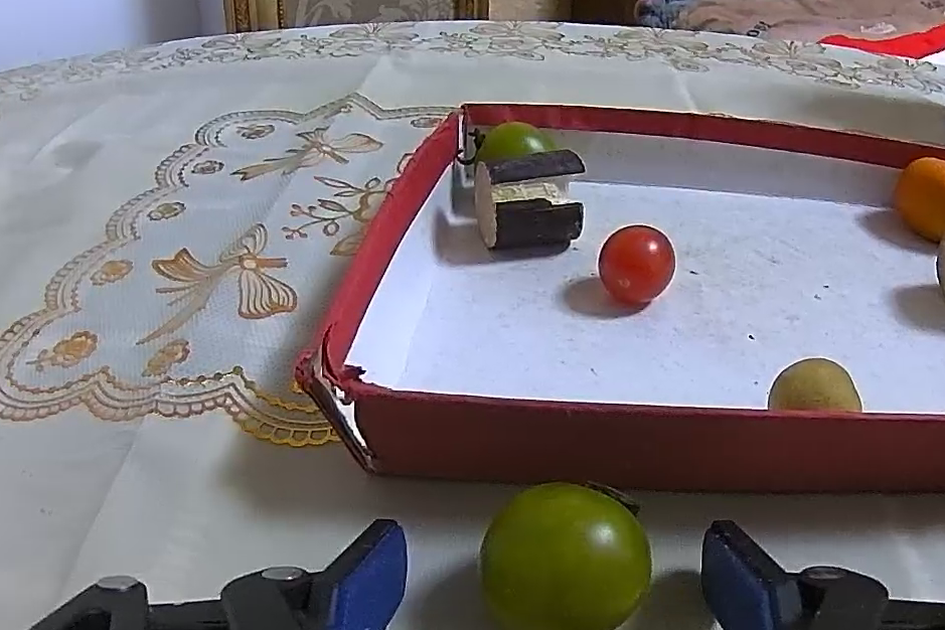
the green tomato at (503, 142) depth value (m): 0.294
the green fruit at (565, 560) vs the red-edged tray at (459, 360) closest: green fruit
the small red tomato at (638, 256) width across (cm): 2.7
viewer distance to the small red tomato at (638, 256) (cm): 24.5
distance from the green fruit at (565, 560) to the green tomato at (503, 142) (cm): 20.4
